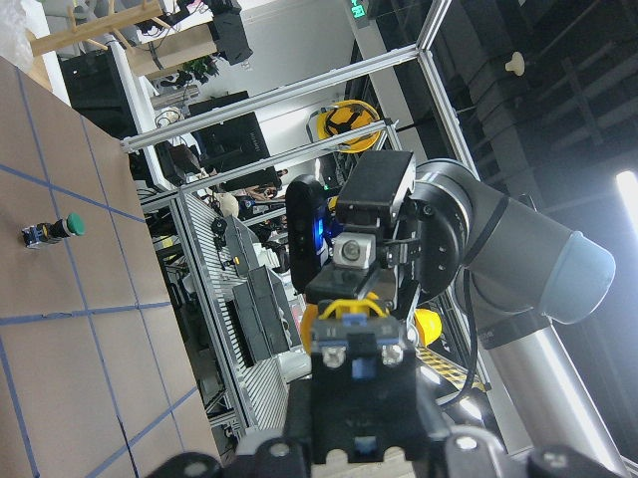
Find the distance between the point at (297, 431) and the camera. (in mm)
134 mm
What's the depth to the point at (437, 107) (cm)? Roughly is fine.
119 cm
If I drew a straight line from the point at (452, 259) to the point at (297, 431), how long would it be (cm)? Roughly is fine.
18 cm
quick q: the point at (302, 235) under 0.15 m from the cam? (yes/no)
no
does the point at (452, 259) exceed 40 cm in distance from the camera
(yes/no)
no
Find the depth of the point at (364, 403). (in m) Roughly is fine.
0.14 m
